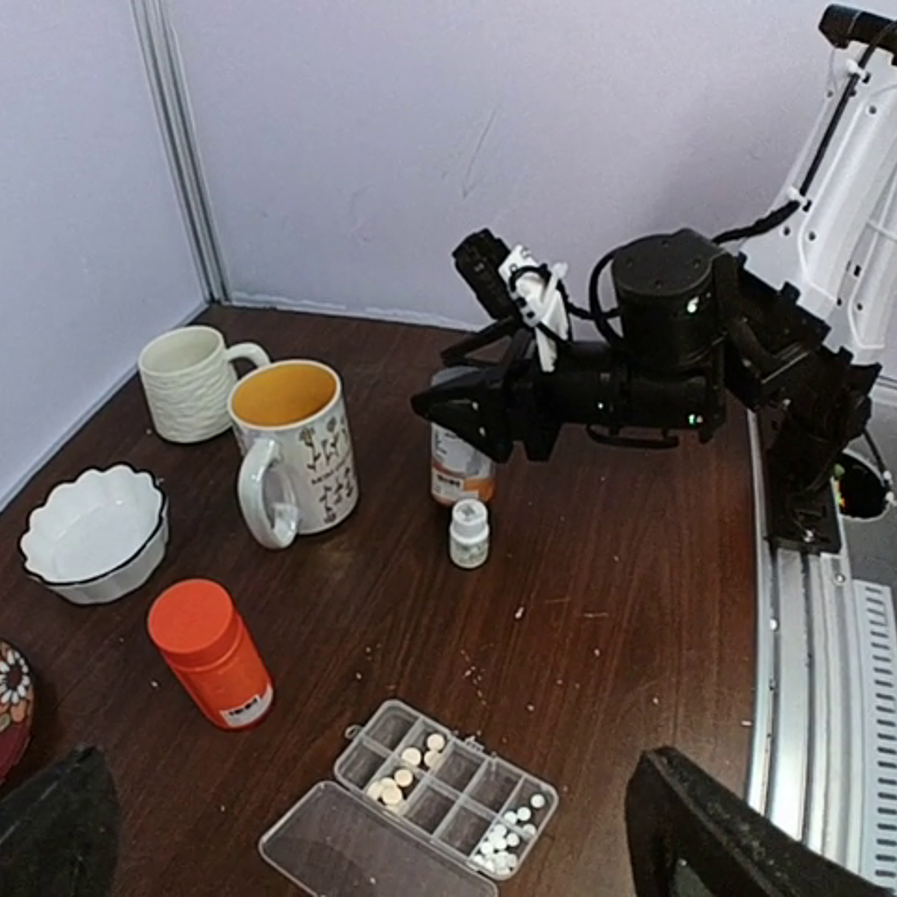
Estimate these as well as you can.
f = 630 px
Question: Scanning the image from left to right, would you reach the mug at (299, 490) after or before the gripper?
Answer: before

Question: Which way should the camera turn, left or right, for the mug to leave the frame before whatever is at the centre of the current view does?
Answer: right

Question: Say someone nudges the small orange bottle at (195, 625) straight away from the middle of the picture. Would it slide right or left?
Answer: left

